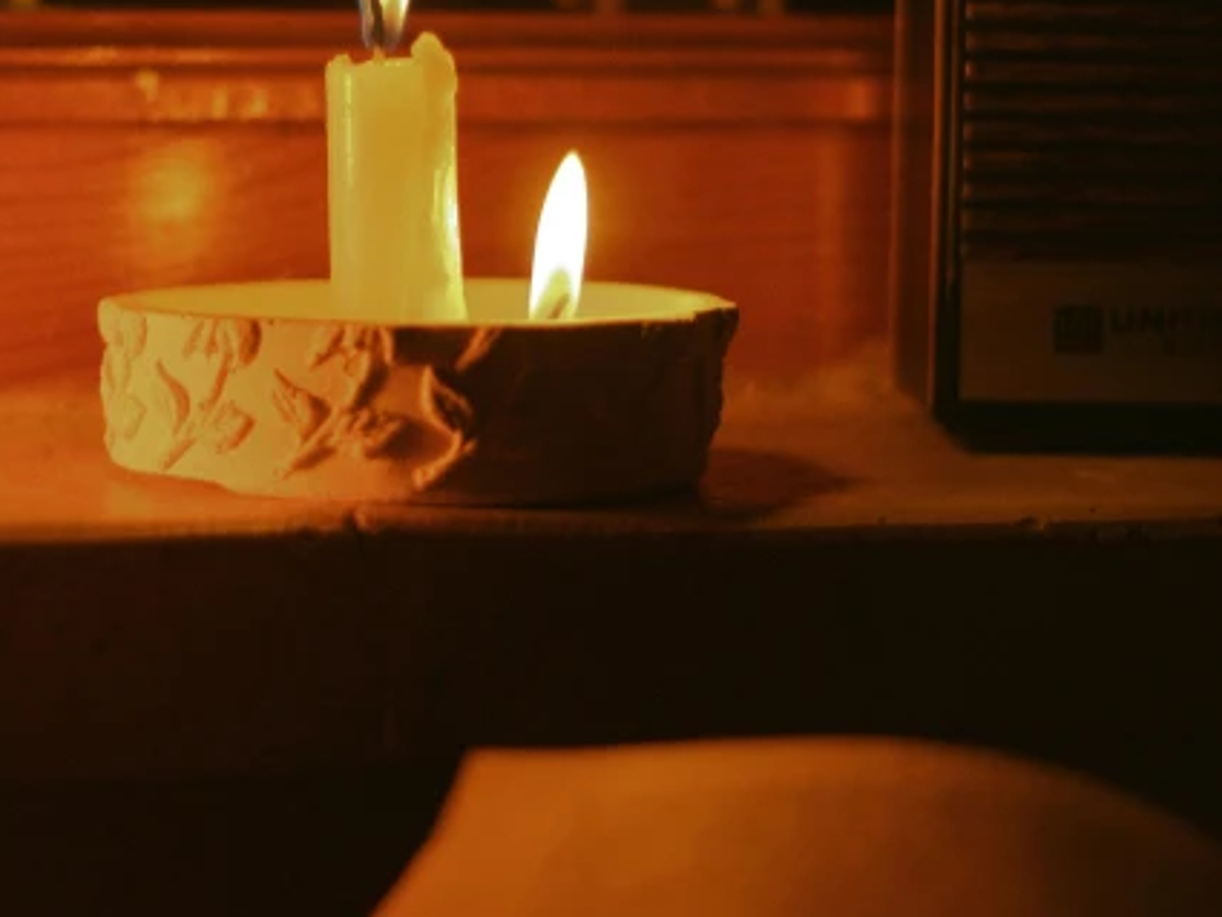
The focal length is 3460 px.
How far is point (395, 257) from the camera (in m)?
0.59
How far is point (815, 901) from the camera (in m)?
0.48
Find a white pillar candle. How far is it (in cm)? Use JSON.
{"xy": [395, 110], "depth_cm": 58.8}
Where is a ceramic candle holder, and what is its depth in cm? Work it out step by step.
Position in the image: (412, 395)
Opposite edges: (102, 389), (717, 401)
Apparent size = √((717 − 102)² + (401 − 389)²) = 615 px
Physical size ≈ 10.0 cm
Depth = focal length × physical size ÷ apparent size = 3460 × 10.0 ÷ 615 = 56.3 cm
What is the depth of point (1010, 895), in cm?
48.1
